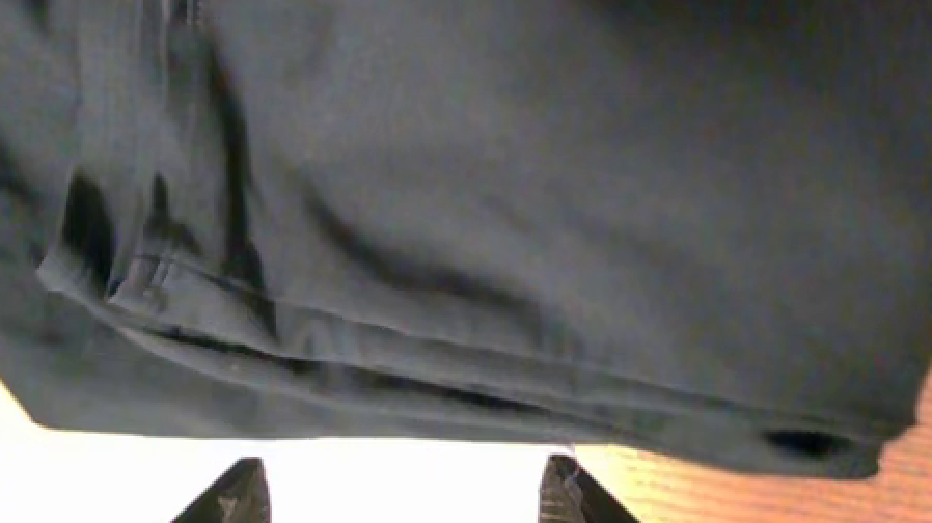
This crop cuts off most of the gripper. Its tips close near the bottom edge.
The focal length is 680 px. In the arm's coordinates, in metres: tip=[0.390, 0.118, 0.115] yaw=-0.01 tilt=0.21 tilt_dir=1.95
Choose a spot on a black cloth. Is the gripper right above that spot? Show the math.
Black cloth: at (470, 162)
Going straight down, the gripper lands at: (434, 290)
Gap right in the image ~ 0.010 m
Gap up in the image ~ 0.038 m
Image right, in the arm's axes = (cos(yaw), sin(yaw)) = (cos(-0.01), sin(-0.01)) = (1.000, -0.010)
Image up, in the arm's axes = (-sin(yaw), cos(yaw)) = (0.010, 1.000)
Move = gap right * image right + gap up * image up = 0.010 * (1.000, -0.010) + 0.038 * (0.010, 1.000) = (0.010, 0.038) m
New position = tip + move = (0.390, 0.118) + (0.010, 0.038) = (0.400, 0.156) m
Distance to move = sqrt(0.010**2 + 0.038**2) = 0.039 m
Lined up (within 0.02 m)? 0.039 >= 0.02, so no
